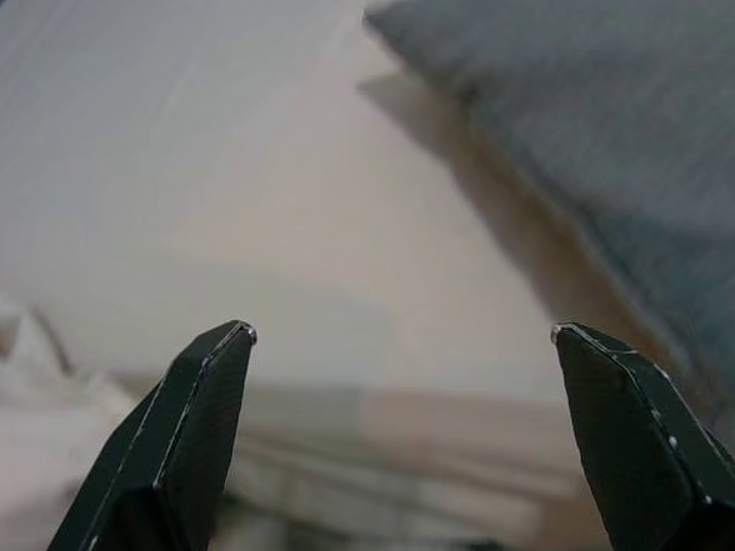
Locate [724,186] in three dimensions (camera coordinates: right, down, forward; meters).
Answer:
(0.141, -0.035, 0.198)

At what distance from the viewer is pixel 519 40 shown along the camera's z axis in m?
0.279

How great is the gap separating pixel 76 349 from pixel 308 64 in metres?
0.301

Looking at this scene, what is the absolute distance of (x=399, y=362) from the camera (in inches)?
11.36

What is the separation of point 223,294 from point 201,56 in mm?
297

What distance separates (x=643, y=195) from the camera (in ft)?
0.710

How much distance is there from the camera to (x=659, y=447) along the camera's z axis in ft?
0.235

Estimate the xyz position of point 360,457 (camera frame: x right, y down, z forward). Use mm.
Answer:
(-4, 111, 311)

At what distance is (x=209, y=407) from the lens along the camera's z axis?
0.083 metres

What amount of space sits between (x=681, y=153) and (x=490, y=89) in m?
0.110

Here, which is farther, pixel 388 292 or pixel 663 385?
pixel 388 292

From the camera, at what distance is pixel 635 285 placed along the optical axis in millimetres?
217

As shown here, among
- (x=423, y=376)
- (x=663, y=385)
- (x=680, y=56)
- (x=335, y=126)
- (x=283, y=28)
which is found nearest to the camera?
(x=663, y=385)

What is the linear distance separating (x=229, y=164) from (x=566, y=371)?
13.87 inches

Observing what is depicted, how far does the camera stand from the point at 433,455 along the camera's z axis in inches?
11.49

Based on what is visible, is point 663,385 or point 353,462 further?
point 353,462

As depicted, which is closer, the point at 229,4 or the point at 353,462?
the point at 353,462

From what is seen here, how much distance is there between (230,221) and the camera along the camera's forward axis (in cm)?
37.1

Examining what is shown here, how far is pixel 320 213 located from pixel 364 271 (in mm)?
61

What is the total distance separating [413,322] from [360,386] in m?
0.047

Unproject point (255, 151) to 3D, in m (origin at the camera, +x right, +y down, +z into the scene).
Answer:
(-0.089, -0.099, 0.407)

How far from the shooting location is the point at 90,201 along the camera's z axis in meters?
0.420

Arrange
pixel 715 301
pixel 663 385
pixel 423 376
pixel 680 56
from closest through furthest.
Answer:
pixel 663 385 < pixel 715 301 < pixel 680 56 < pixel 423 376
